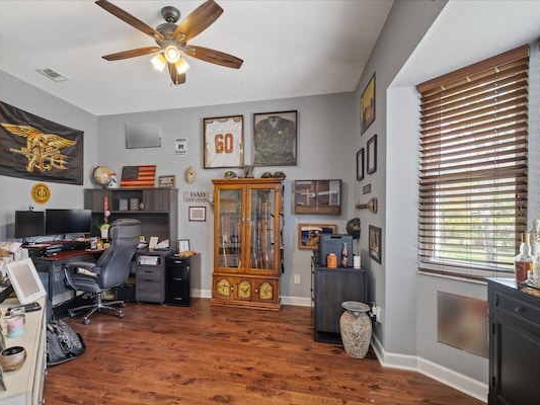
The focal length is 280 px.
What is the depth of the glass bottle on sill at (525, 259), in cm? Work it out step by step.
Edges: (524, 232), (524, 283)
Real span ≈ 26.8 cm
Apparent span = 283 - 232 = 51 px
Distance = focal length × real span / apparent span = 280 × 26.8 / 51 = 147.1 cm
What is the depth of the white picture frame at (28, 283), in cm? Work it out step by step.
Edges: (16, 260), (34, 301)
Real span ≈ 30.3 cm
Apparent span = √((34 - 16)² + (301 - 260)²) = 45 px
Distance = focal length × real span / apparent span = 280 × 30.3 / 45 = 188.5 cm
